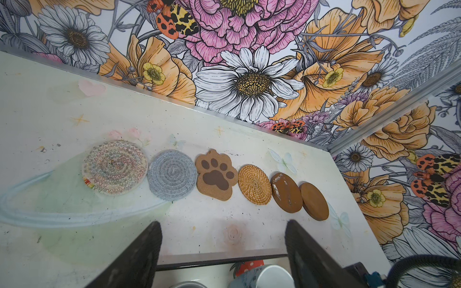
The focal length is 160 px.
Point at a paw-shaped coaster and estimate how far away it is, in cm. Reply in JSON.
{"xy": [218, 177], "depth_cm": 39.9}
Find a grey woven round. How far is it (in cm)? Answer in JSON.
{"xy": [172, 173], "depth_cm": 35.2}
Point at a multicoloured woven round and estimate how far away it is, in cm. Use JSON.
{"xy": [114, 167], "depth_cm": 30.8}
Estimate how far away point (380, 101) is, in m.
0.611
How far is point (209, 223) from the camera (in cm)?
33.3
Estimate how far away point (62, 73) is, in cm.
37.4
